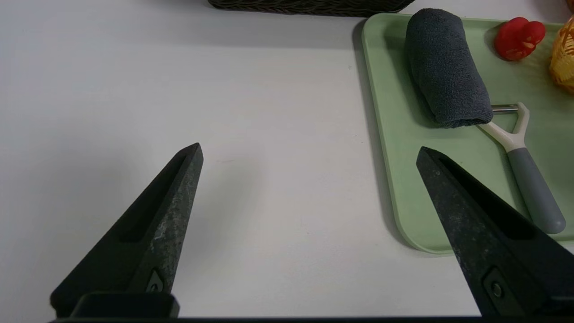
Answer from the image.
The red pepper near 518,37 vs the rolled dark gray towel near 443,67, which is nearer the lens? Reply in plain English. That's the rolled dark gray towel.
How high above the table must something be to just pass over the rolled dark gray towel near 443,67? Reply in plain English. Its top is 5.0 cm up.
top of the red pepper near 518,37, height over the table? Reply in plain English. Its top is 4.2 cm up.
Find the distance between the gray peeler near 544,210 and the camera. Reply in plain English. I'd say 26.7 cm.
